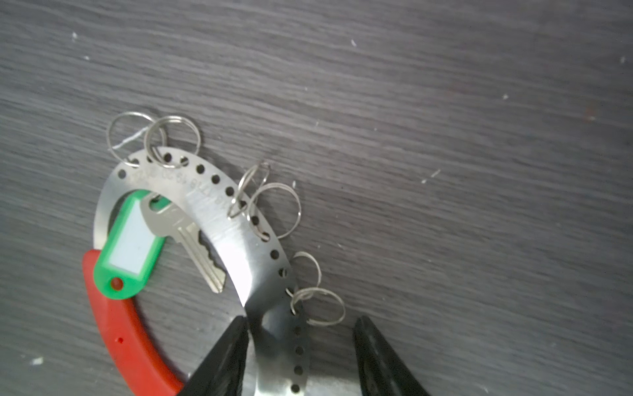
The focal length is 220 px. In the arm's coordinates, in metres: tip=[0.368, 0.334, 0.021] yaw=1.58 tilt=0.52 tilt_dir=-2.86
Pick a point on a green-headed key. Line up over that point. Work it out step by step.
Green-headed key: pixel (131, 246)
Spot straight below the gripper: (300, 323)
Offset right in the image ≈ -0.077 m
Offset up in the image ≈ 0.031 m
Image right, in the arm's axes = (cos(yaw), sin(yaw)) = (cos(1.58), sin(1.58)) = (-0.009, 1.000)
Image up, in the arm's axes = (-sin(yaw), cos(yaw)) = (-1.000, -0.009)
Move = offset right × image right + offset up × image up = -0.077 × (-0.009, 1.000) + 0.031 × (-1.000, -0.009) = (-0.030, -0.077) m
New position = tip + move = (0.368, 0.334) + (-0.030, -0.077) = (0.338, 0.257) m
Distance to move = √((-0.030)² + (-0.077)²) = 0.083 m
Lined up before the move (within 0.02 m)? 0.083 ≥ 0.02, so no
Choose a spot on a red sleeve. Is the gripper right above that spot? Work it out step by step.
Red sleeve: pixel (119, 335)
Spot straight below the gripper: (300, 323)
Offset right in the image ≈ -0.084 m
Offset up in the image ≈ -0.008 m
Image right, in the arm's axes = (cos(yaw), sin(yaw)) = (cos(1.58), sin(1.58)) = (-0.009, 1.000)
Image up, in the arm's axes = (-sin(yaw), cos(yaw)) = (-1.000, -0.009)
Move = offset right × image right + offset up × image up = -0.084 × (-0.009, 1.000) + (-0.008) × (-1.000, -0.009) = (0.009, -0.084) m
New position = tip + move = (0.368, 0.334) + (0.009, -0.084) = (0.377, 0.250) m
Distance to move = √(0.009² + (-0.084)²) = 0.084 m
Lined up (within 0.02 m)? 0.084 ≥ 0.02, so no
